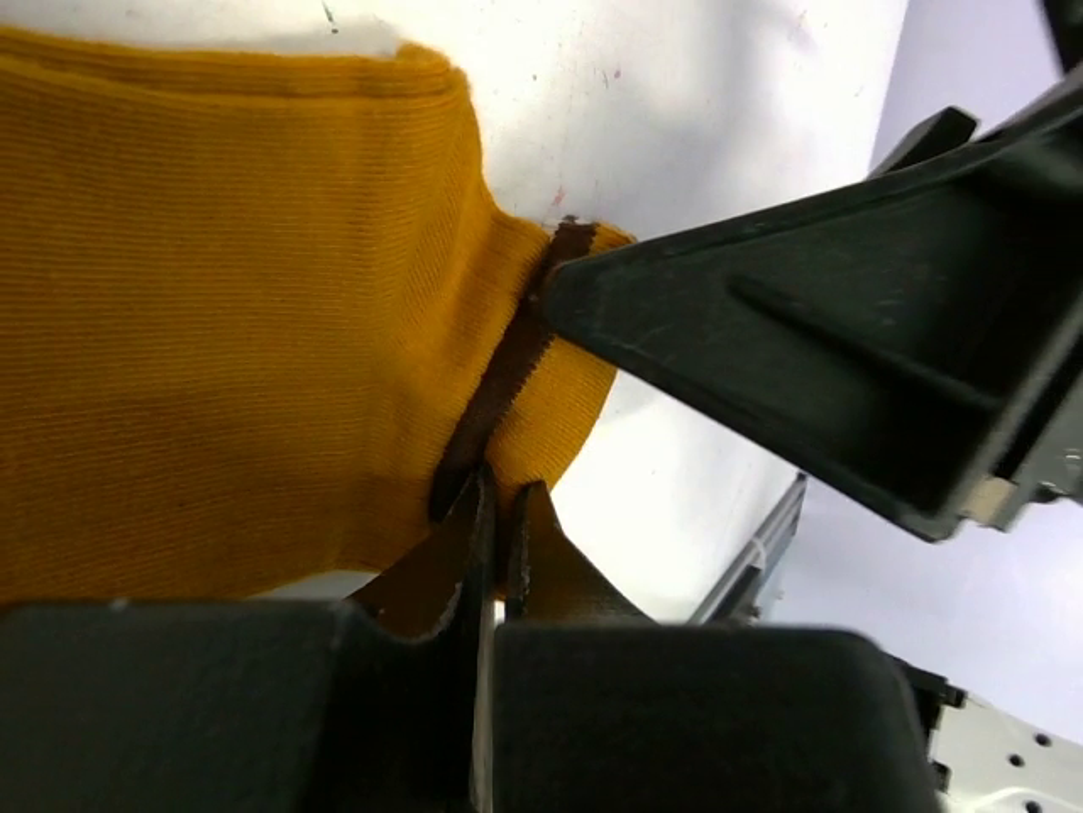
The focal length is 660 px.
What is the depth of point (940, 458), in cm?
11.5
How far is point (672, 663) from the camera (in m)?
0.032
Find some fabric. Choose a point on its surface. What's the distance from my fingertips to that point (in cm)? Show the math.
Where the fingertips would meet: pixel (512, 489), depth ≈ 14.9 cm
Fabric: pixel (264, 270), depth ≈ 10.0 cm
Ahead = object depth - fingertip depth = 10.0 - 14.9 = -4.9 cm
Right of the fingertips ≈ -3.6 cm
Down from the fingertips ≈ -3.9 cm
Total distance = √(ahead² + right² + down²) = √((-4.9)² + (-3.6)² + (-3.9)²) = 7.2 cm
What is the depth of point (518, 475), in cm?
14.0
